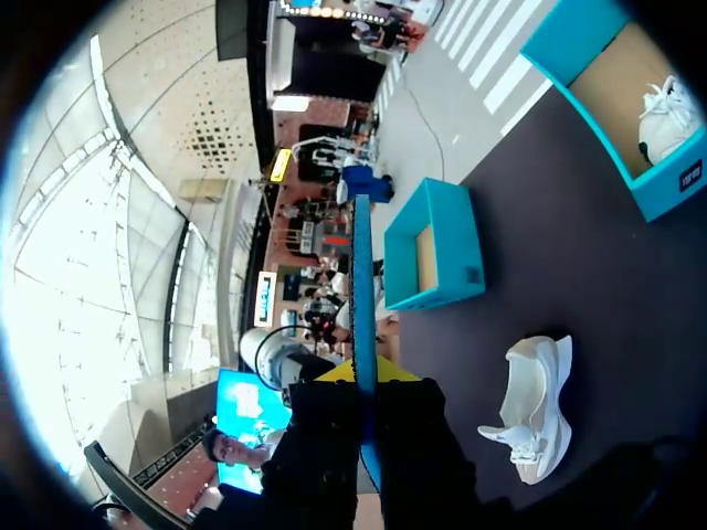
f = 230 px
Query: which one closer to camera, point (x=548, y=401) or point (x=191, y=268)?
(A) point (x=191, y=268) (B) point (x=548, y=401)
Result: (B)
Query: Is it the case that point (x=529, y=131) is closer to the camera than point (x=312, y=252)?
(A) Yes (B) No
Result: (A)
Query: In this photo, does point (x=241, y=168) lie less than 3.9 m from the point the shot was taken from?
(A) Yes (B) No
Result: (B)
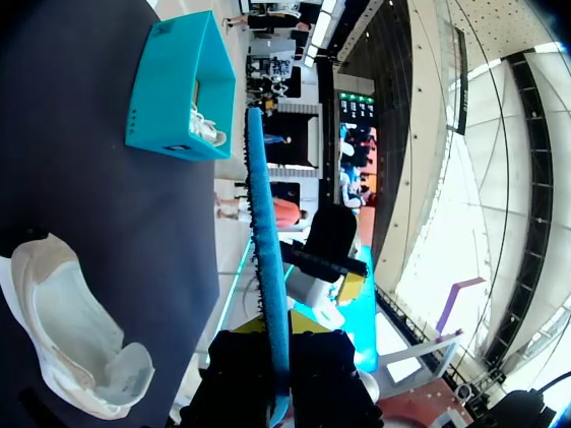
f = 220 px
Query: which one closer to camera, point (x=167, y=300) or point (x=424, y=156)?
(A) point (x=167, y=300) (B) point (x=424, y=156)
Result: (A)
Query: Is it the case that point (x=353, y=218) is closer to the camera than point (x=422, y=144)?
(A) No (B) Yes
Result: (B)
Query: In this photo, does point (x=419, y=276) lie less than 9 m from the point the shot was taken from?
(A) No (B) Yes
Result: (B)
